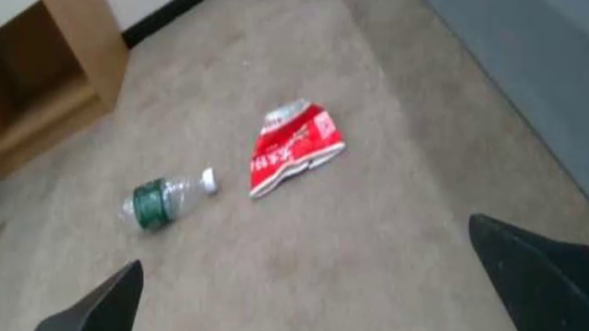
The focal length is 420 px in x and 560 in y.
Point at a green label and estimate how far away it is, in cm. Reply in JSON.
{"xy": [148, 200], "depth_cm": 71.0}
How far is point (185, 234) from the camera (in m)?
0.710
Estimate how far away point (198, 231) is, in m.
0.699
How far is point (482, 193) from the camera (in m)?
0.512
